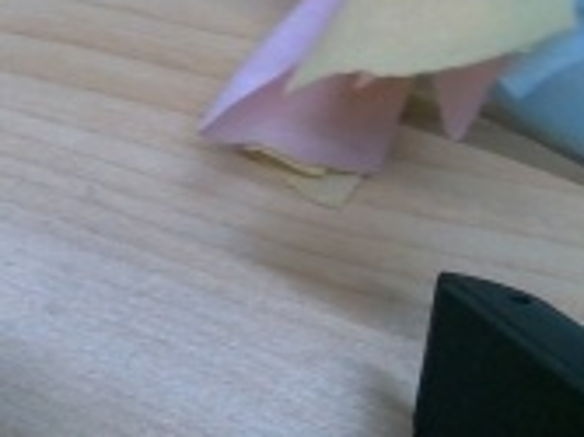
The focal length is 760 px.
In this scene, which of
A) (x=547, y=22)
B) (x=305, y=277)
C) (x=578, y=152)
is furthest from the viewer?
(x=578, y=152)

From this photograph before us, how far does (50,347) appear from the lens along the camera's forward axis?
104 mm

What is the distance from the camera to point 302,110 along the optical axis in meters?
0.122

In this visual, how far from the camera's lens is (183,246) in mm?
118

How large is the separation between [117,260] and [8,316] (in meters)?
0.019

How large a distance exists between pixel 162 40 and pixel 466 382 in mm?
87

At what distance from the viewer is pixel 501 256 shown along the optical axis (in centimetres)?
12.8

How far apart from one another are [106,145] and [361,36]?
0.152 ft

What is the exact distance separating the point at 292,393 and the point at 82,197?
45 mm

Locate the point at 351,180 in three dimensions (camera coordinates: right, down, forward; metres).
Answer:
(0.009, -0.006, 0.131)

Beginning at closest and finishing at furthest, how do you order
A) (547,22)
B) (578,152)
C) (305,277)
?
1. (547,22)
2. (305,277)
3. (578,152)

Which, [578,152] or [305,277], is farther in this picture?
[578,152]

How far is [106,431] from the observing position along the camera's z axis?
9.9 cm

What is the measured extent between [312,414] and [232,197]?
0.038 metres

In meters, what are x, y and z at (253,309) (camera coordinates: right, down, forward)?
(-0.006, 0.014, 0.115)

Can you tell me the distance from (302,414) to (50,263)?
1.71 inches

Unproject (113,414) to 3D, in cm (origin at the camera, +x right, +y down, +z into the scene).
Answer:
(-2.4, 2.7, 10.1)

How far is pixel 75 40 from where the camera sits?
13.9 centimetres

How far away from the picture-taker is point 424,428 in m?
0.107

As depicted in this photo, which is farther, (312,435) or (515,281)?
(515,281)

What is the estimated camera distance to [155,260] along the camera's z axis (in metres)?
0.116

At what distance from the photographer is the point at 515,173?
139 millimetres
